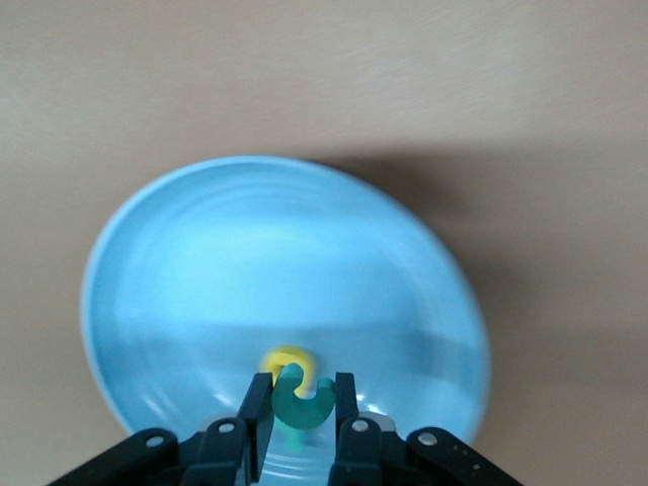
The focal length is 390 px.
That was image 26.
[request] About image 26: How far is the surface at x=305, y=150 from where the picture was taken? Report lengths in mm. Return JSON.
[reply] {"result_mm": 183}
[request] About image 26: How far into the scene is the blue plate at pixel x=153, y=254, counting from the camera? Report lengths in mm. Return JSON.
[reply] {"result_mm": 203}
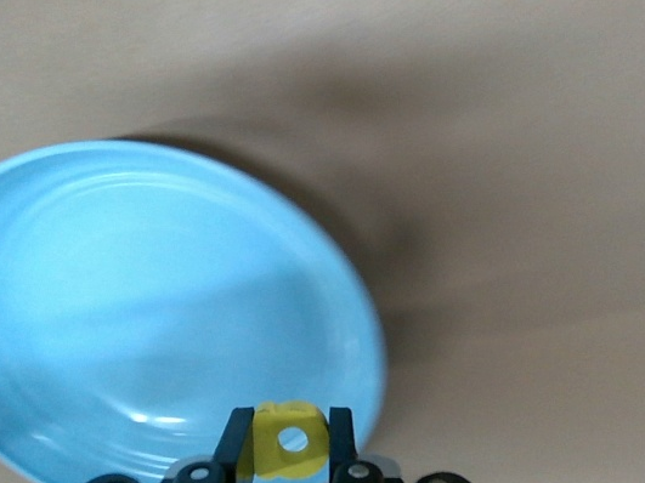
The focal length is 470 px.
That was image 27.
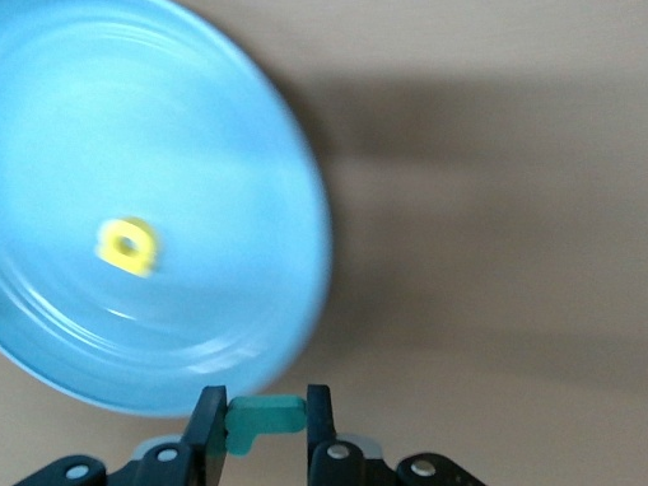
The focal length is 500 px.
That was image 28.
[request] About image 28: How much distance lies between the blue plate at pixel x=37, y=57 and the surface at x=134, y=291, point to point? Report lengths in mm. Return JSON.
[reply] {"result_mm": 115}
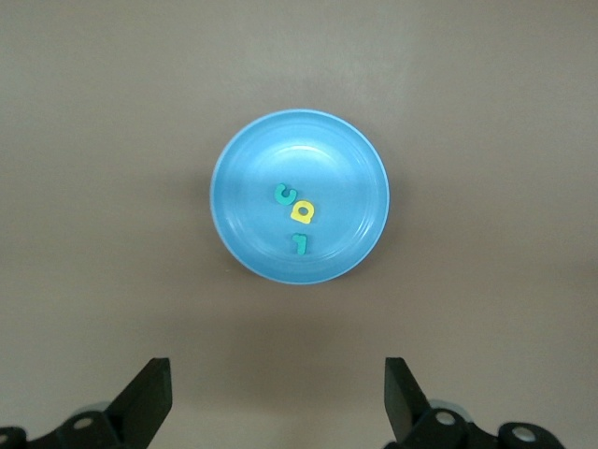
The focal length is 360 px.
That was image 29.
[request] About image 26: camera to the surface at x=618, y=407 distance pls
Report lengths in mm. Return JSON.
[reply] {"result_mm": 190}
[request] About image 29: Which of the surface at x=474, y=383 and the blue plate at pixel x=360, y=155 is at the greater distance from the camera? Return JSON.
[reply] {"result": "surface at x=474, y=383"}
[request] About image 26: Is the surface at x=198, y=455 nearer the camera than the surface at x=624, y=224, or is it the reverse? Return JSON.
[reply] {"result": "surface at x=198, y=455"}
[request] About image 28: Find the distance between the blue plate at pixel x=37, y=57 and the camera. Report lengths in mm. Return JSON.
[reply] {"result_mm": 202}
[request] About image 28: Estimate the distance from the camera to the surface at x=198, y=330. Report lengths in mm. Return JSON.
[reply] {"result_mm": 240}
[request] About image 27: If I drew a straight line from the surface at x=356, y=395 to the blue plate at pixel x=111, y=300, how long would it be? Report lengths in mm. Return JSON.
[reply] {"result_mm": 120}
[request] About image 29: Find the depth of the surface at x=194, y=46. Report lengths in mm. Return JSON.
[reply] {"result_mm": 380}
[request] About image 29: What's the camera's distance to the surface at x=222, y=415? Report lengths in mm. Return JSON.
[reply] {"result_mm": 511}
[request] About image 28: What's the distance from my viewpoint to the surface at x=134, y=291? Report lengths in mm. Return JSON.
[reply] {"result_mm": 241}
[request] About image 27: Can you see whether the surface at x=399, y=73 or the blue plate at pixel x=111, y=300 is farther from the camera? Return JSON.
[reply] {"result": "blue plate at pixel x=111, y=300"}
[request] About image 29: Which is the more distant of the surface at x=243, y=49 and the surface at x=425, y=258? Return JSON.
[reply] {"result": "surface at x=425, y=258"}
